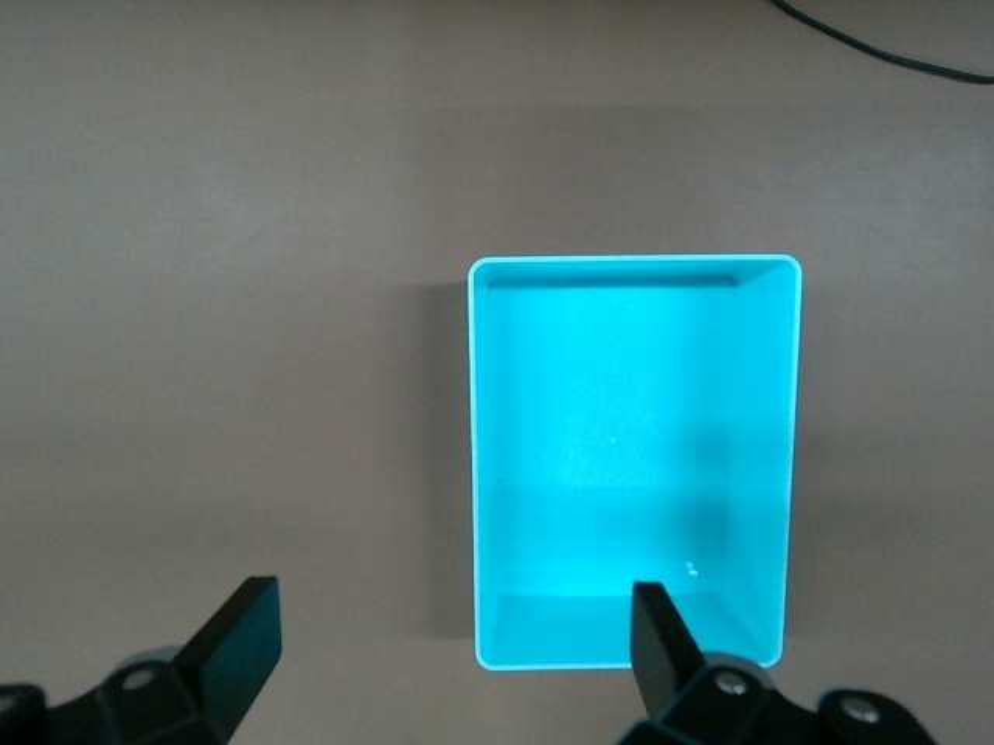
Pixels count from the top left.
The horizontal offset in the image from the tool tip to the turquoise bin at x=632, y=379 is 0.133 m right.
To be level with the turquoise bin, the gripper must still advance 0.380 m.
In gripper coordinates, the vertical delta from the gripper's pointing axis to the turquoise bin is 0.012 m up.
